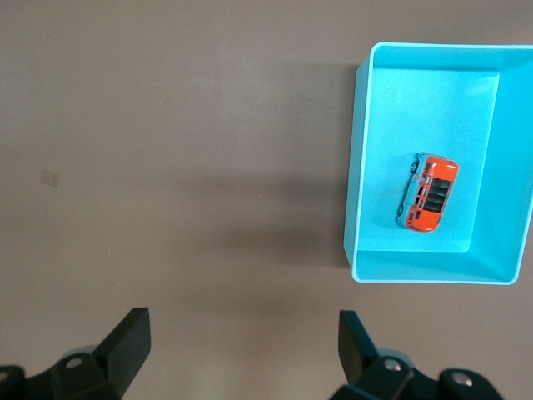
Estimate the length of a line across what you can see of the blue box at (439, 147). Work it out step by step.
Physical size ≈ 32.1 cm
Edges: (436, 282), (442, 45)
Size in pixels = √((442 − 436)² + (282 − 45)²) = 237 px
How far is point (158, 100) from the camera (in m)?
0.503
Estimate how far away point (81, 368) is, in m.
0.104
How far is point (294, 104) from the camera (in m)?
0.504
